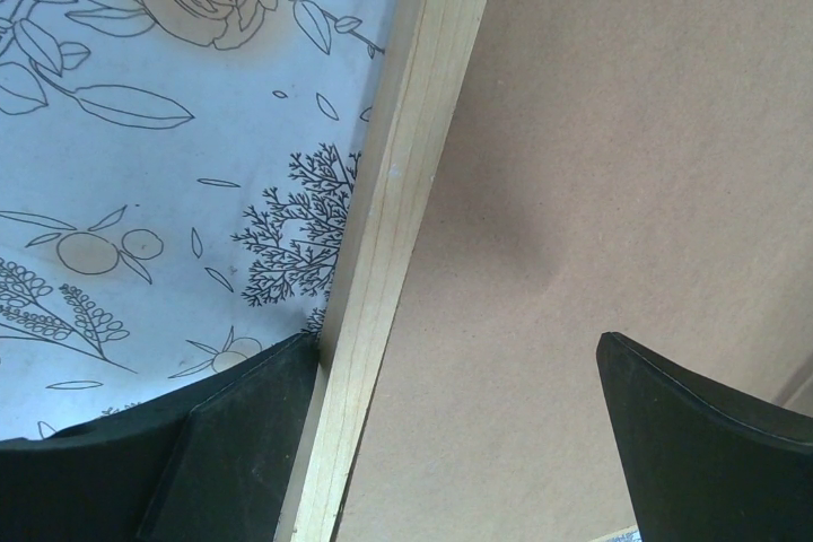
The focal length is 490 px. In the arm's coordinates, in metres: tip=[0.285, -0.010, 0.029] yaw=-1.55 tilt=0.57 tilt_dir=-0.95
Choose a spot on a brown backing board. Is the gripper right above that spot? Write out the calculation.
Brown backing board: pixel (688, 194)
Going straight down, the gripper lands at: (441, 314)
Error right in the image ≈ 0.104 m
Error up in the image ≈ 0.023 m
Image right, in the arm's axes = (cos(yaw), sin(yaw)) = (cos(-1.55), sin(-1.55)) = (0.021, -1.000)
Image up, in the arm's axes = (-sin(yaw), cos(yaw)) = (1.000, 0.021)
Move = error right × image right + error up × image up = 0.104 × (0.021, -1.000) + 0.023 × (1.000, 0.021) = (0.025, -0.104) m
Target = tip + move = (0.285, -0.010) + (0.025, -0.104) = (0.310, -0.114) m
Distance to move = √(0.025² + (-0.104)²) = 0.107 m
Lined up (within 0.02 m)? 0.107 ≥ 0.02, so no
